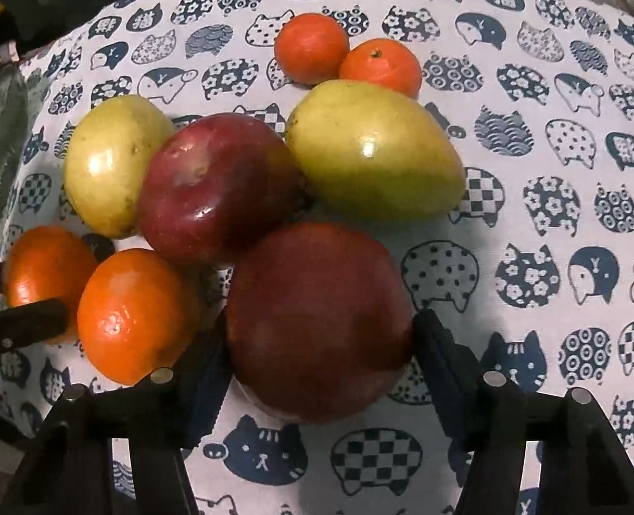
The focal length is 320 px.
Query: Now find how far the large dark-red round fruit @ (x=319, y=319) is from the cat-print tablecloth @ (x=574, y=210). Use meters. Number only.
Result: 0.167
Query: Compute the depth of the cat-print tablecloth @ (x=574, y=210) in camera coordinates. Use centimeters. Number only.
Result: 14.3
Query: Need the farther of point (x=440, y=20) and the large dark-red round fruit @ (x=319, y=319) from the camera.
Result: point (x=440, y=20)
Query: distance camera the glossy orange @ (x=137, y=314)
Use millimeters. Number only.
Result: 111
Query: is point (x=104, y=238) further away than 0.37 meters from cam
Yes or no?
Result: No
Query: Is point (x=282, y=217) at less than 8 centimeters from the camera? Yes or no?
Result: No
